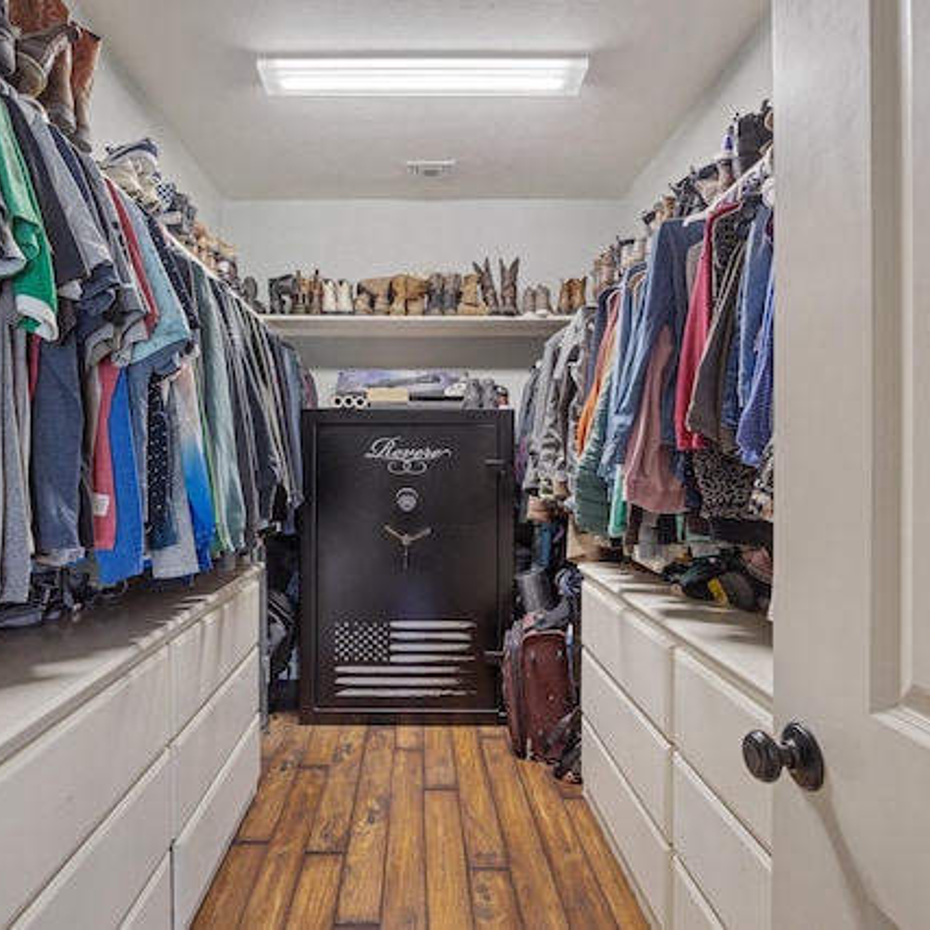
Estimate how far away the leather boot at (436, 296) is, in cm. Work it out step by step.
Edge pixels: (436, 272), (436, 314)
True size ≈ 20.2 cm
Size in the image = 314 - 272 = 42 px
Focal length ≈ 670 px
Depth = focal length × true size / size in the image = 670 × 20.2 / 42 = 322.2 cm
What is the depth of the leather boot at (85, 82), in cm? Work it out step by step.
Edge pixels: (88, 29), (77, 144)
True size ≈ 23.6 cm
Size in the image = √((88 - 77)² + (144 - 29)²) = 116 px
Depth = focal length × true size / size in the image = 670 × 23.6 / 116 = 136.3 cm
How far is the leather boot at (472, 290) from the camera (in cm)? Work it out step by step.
Edge pixels: (473, 271), (473, 315)
True size ≈ 21.1 cm
Size in the image = 315 - 271 = 44 px
Depth = focal length × true size / size in the image = 670 × 21.1 / 44 = 321.3 cm
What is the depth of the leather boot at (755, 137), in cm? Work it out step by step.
Edge pixels: (768, 101), (738, 174)
True size ≈ 16.5 cm
Size in the image = √((768 - 738)² + (174 - 101)²) = 79 px
Depth = focal length × true size / size in the image = 670 × 16.5 / 79 = 139.9 cm
